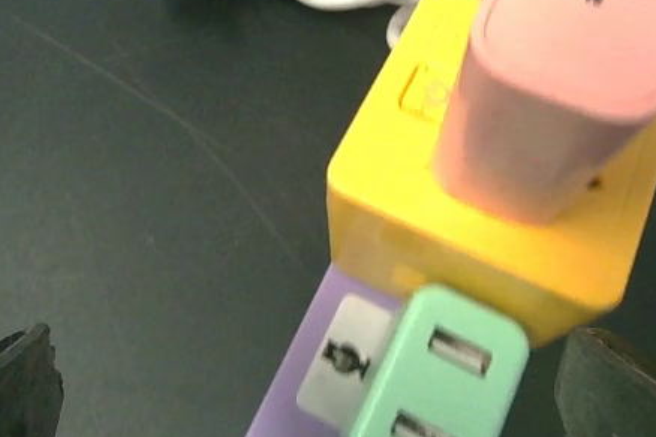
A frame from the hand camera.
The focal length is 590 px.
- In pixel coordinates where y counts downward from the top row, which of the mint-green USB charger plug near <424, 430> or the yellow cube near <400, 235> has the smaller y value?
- the yellow cube
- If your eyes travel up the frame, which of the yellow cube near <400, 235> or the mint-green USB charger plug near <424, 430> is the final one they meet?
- the yellow cube
